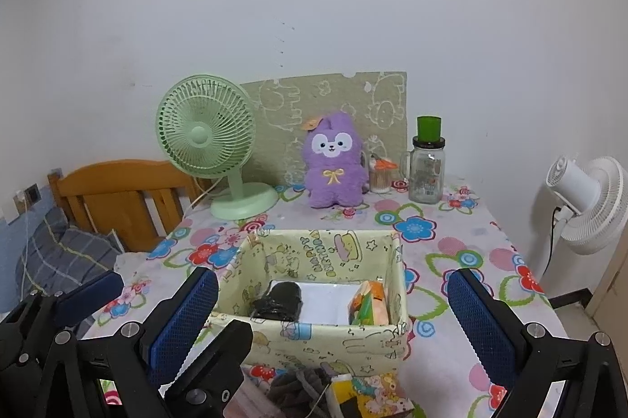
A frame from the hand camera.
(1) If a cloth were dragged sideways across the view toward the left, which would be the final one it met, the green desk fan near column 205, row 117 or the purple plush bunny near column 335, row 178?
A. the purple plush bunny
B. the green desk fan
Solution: B
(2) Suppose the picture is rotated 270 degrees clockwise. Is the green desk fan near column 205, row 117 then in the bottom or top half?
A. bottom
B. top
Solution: A
